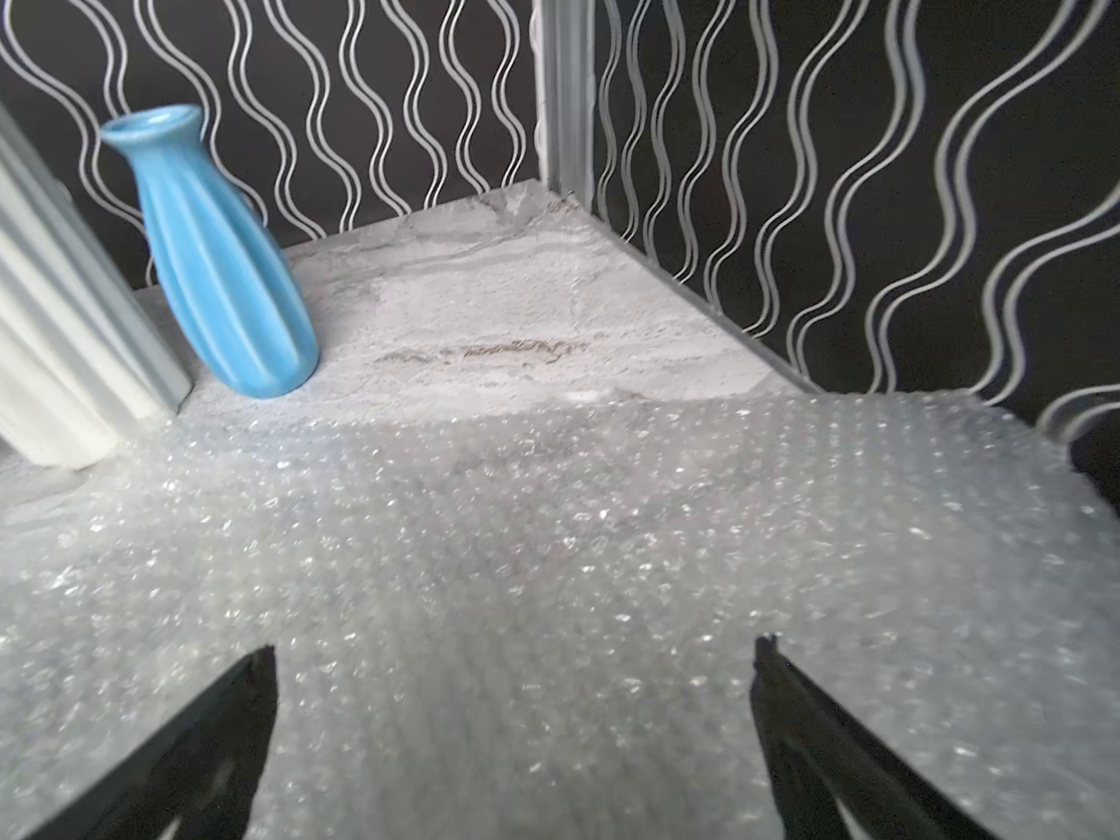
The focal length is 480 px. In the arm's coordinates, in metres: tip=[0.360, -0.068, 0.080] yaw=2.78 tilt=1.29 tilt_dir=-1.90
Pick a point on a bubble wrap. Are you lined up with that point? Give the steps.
Bubble wrap: pixel (510, 588)
Going straight down, the gripper lands at: (544, 779)
Error right in the picture ≈ -0.012 m
Error up in the picture ≈ 0.056 m
Picture right, in the arm's axes = (cos(yaw), sin(yaw)) = (cos(2.78), sin(2.78)) = (-0.935, 0.354)
Picture up, in the arm's axes = (-sin(yaw), cos(yaw)) = (-0.354, -0.935)
Move = error right × picture right + error up × picture up = -0.012 × (-0.935, 0.354) + 0.056 × (-0.354, -0.935) = (-0.009, -0.057) m
Goal = tip + move = (0.360, -0.068) + (-0.009, -0.057) = (0.351, -0.125) m
Distance to move = √((-0.009)² + (-0.057)²) = 0.058 m
Lined up (within 0.02 m)? 0.058 ≥ 0.02, so no
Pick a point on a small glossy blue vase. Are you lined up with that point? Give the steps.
Small glossy blue vase: pixel (225, 280)
Going straight down, the gripper lands at: (544, 779)
Error right in the picture ≈ -0.140 m
Error up in the picture ≈ 0.165 m
Picture right, in the arm's axes = (cos(yaw), sin(yaw)) = (cos(2.78), sin(2.78)) = (-0.935, 0.354)
Picture up, in the arm's axes = (-sin(yaw), cos(yaw)) = (-0.354, -0.935)
Move = error right × picture right + error up × picture up = -0.140 × (-0.935, 0.354) + 0.165 × (-0.354, -0.935) = (0.072, -0.204) m
Goal = tip + move = (0.360, -0.068) + (0.072, -0.204) = (0.432, -0.272) m
Distance to move = √(0.072² + (-0.204)²) = 0.216 m
Lined up (within 0.02 m)? 0.216 ≥ 0.02, so no
